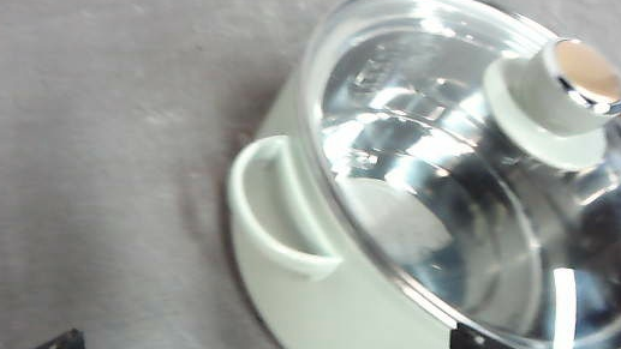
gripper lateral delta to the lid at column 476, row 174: Right: 0.155m
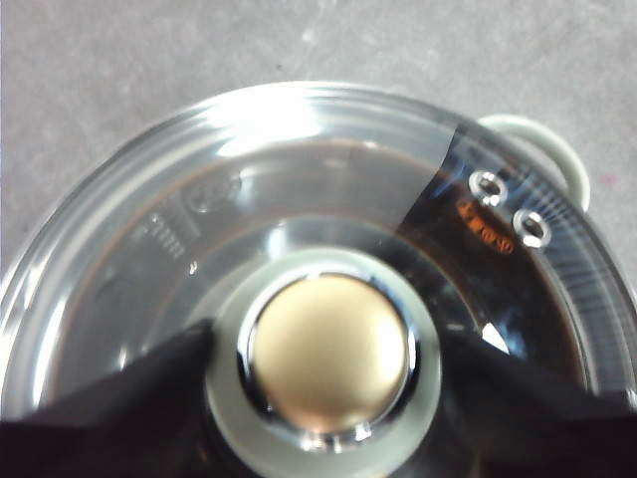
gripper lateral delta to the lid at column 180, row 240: Left: 0.061m
